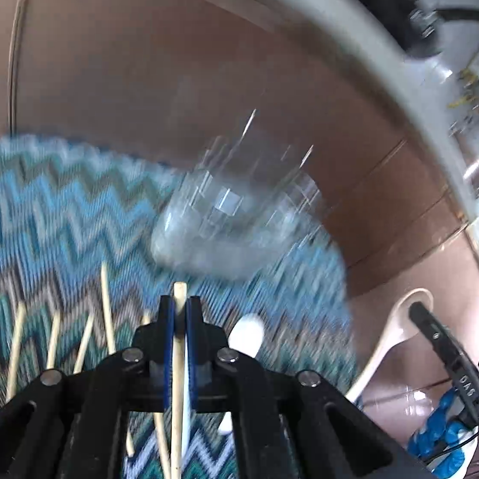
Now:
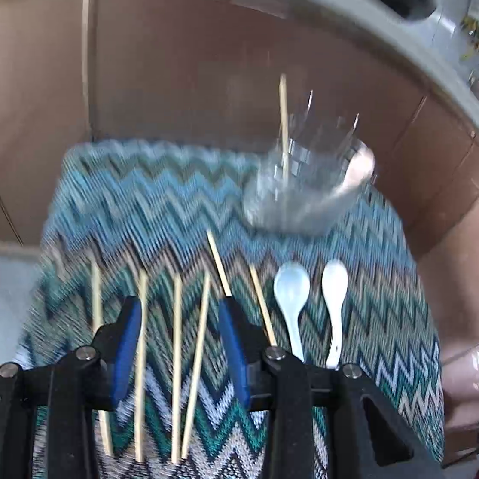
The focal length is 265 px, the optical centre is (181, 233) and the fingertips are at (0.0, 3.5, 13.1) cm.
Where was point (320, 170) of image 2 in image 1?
[252, 204]
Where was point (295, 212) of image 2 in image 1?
[209, 257]
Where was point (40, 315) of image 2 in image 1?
out of view
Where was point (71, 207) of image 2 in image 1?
out of view
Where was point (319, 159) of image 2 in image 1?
[255, 190]
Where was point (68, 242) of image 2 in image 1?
out of view
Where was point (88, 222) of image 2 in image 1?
out of view
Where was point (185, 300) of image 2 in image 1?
[62, 343]
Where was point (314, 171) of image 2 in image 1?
[242, 206]
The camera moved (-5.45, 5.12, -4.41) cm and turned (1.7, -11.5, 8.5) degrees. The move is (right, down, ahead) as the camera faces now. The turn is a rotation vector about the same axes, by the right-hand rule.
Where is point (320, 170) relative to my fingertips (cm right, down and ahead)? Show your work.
Match in image 1: (252, 204)
Lens distortion: too large to triangulate
Depth ≈ 28.1 cm
Right of the camera ≈ 16.8 cm
Down from the camera ≈ -7.7 cm
Offset = (right, down, depth) - fingertips = (16.8, -7.7, 28.1) - (0.0, 3.5, 13.1) = (16.8, -11.2, 15.0) cm
Between the fingers? no
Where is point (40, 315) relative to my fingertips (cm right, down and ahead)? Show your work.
Match in image 1: out of view, so can't triangulate
Depth ≈ 22.9 cm
Right of the camera ≈ -14.1 cm
Down from the camera ≈ 8.2 cm
Offset = (right, down, depth) - fingertips = (-14.1, 8.2, 22.9) - (0.0, 3.5, 13.1) = (-14.1, 4.7, 9.8) cm
Between the fingers? no
